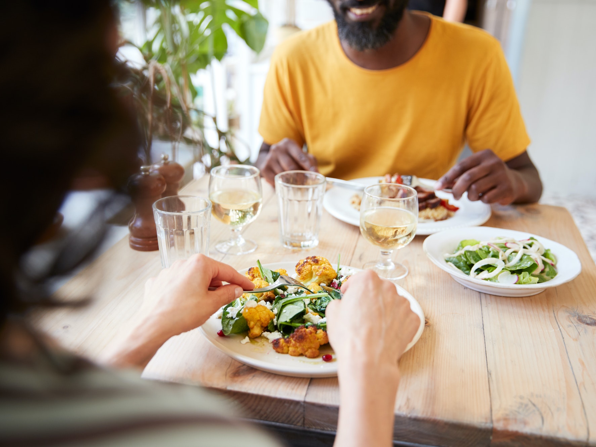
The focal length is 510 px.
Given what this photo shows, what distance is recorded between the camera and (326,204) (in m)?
1.42

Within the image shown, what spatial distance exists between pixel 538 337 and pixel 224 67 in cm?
382

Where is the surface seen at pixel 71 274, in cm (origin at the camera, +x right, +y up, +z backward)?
(-20, -5, -46)

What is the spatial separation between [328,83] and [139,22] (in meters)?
1.64

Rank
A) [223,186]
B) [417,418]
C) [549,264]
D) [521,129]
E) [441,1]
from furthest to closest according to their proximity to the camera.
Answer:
[441,1] > [521,129] > [223,186] > [549,264] > [417,418]

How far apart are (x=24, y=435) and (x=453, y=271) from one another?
81cm

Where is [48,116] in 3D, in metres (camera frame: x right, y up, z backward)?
(-0.17, 0.08, -0.36)

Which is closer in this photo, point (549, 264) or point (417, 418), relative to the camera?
point (417, 418)

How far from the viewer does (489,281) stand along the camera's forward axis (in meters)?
0.96

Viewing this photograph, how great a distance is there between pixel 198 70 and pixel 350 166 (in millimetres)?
1449

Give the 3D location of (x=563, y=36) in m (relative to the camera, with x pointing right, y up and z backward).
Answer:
(2.02, 1.42, -3.82)

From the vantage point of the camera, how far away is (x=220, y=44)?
2.66 meters

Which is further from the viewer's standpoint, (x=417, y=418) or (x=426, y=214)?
(x=426, y=214)

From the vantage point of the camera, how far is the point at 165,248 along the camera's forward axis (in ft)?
3.52

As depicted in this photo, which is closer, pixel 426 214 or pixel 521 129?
pixel 426 214

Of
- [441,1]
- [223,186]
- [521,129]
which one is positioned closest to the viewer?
[223,186]

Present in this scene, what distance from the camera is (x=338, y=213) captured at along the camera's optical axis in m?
1.35

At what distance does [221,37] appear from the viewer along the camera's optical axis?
8.65ft

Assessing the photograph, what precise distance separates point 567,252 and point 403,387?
0.60 m

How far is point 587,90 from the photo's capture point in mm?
3911

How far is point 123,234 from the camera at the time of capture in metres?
1.30

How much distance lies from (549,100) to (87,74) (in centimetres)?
431

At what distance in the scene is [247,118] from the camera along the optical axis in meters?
4.44
